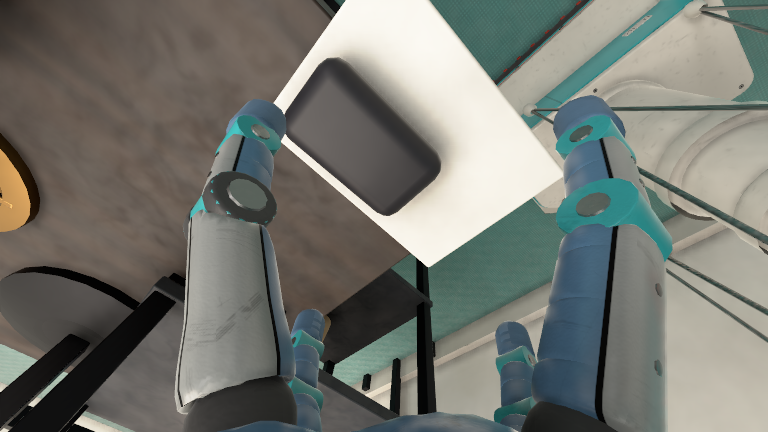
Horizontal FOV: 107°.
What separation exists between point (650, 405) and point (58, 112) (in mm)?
350

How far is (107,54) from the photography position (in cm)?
19.5

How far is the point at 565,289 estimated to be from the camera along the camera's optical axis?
50mm

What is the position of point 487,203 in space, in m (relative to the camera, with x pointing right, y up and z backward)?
(0.079, 0.010, -0.221)

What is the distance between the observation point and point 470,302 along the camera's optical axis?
4.313 ft

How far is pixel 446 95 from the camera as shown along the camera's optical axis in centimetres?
18.5

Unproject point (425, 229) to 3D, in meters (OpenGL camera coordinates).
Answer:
(0.034, -0.011, -0.238)

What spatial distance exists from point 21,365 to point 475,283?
3082 millimetres

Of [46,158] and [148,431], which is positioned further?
[148,431]

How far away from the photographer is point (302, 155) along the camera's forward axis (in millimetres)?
214

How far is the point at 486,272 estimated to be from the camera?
1.217 meters

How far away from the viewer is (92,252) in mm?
294

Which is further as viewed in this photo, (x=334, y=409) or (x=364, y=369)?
(x=364, y=369)

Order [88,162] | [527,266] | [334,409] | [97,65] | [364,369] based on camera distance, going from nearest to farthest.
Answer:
[97,65], [88,162], [334,409], [527,266], [364,369]

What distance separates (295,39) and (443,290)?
48.74 inches

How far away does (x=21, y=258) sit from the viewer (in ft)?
1.011

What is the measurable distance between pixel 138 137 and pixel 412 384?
1.571 metres

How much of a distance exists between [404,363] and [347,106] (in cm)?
162.1

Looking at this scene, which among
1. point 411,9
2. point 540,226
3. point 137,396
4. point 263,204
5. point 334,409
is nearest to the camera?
point 263,204

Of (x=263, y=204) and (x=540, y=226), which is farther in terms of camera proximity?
(x=540, y=226)

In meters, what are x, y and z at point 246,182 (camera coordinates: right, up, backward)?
(-0.031, 0.008, -0.065)

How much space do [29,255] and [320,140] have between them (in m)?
0.367

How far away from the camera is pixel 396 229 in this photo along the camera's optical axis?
241 millimetres
